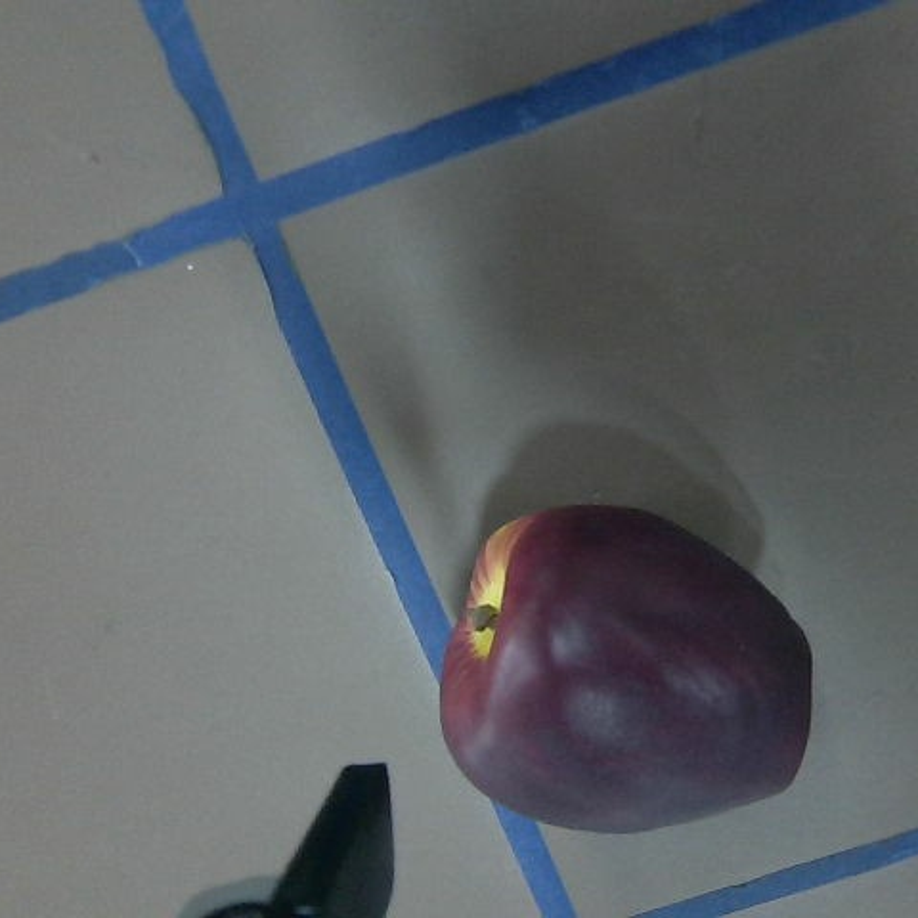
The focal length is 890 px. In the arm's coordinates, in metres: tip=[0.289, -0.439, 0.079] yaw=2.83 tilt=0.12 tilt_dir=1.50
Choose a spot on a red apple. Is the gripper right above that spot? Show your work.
Red apple: at (626, 683)
Where the gripper would land: (645, 719)
Gap right in the image ≈ -0.003 m
Gap up in the image ≈ 0.007 m
Image right, in the arm's axes = (cos(yaw), sin(yaw)) = (cos(2.83), sin(2.83)) = (-0.952, 0.307)
Image up, in the arm's axes = (-sin(yaw), cos(yaw)) = (-0.307, -0.952)
Move = gap right × image right + gap up × image up = -0.003 × (-0.952, 0.307) + 0.007 × (-0.307, -0.952) = (0.001, -0.008) m
New position = tip + move = (0.289, -0.439) + (0.001, -0.008) = (0.290, -0.447) m
Distance to move = √(0.001² + (-0.008)²) = 0.008 m
Lined up (within 0.02 m)? 0.008 < 0.02, so yes
